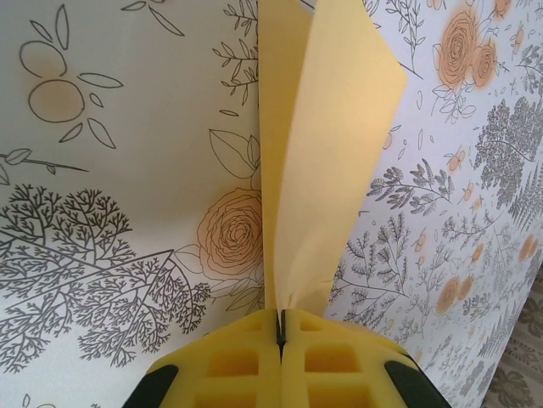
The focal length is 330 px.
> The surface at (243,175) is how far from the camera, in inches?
Approx. 5.1 inches
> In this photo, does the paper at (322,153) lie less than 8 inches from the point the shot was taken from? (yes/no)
Yes
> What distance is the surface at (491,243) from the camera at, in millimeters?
Approx. 345 millimeters
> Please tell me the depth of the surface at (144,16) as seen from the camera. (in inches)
Approx. 3.7 inches
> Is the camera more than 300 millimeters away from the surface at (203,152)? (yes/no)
No
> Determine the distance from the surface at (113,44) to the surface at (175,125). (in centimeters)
Approx. 2.8 centimeters
